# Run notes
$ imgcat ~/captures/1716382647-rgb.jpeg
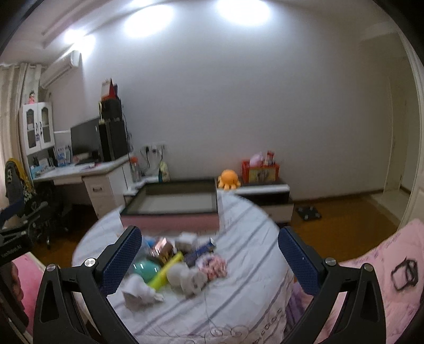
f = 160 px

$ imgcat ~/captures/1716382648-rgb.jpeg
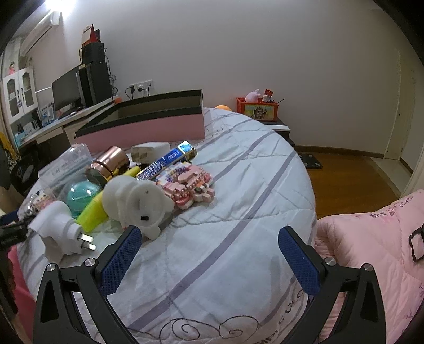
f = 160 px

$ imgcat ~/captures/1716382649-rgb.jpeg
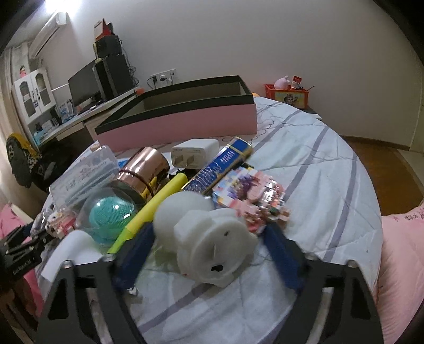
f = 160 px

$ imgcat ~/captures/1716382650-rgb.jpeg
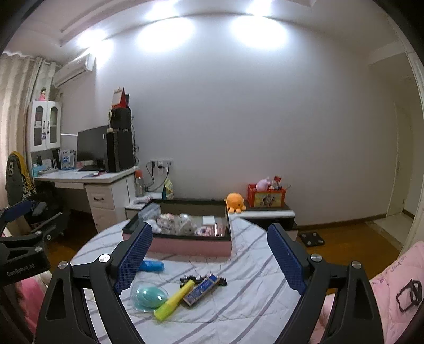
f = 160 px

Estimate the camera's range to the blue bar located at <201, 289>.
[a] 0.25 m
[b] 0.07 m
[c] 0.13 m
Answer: a
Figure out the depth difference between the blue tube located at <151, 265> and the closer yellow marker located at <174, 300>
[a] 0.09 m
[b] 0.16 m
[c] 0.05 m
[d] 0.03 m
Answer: a
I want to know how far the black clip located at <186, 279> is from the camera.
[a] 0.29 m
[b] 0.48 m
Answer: a
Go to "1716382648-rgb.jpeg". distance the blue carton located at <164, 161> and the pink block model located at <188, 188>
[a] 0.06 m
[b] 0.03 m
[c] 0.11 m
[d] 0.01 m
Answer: a
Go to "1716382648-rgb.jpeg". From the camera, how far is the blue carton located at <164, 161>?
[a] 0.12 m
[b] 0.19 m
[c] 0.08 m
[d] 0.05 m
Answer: b
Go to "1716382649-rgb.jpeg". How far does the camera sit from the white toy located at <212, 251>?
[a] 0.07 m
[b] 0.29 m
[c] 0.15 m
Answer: a
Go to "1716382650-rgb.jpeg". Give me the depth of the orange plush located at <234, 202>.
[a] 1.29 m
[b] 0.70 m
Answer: a
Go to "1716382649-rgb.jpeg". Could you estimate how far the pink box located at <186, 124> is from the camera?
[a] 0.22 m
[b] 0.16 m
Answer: a
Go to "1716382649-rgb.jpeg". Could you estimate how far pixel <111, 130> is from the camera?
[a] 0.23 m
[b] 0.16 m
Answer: a
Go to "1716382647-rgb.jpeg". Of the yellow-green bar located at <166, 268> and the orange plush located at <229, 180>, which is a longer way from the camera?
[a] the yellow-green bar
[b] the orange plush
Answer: b
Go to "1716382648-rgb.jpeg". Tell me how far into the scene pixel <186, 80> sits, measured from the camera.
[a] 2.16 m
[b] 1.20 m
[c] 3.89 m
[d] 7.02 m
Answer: b
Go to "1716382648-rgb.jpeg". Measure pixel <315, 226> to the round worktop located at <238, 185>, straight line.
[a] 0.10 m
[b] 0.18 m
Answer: a
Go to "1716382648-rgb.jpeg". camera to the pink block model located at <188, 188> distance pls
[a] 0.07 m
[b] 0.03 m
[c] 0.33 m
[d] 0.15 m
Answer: d
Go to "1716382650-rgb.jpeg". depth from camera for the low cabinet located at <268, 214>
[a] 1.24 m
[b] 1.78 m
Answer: a
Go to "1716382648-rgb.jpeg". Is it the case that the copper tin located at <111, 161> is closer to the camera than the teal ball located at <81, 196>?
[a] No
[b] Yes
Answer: a
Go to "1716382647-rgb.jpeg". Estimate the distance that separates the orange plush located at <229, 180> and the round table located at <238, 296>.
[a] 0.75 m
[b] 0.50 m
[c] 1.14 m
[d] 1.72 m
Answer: c
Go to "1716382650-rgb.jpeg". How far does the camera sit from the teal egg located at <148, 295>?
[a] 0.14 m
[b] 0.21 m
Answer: b
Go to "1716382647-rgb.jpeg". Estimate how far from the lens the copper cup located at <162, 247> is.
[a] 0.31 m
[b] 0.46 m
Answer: a
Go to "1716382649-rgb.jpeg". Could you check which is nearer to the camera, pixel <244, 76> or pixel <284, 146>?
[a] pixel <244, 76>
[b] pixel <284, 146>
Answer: b
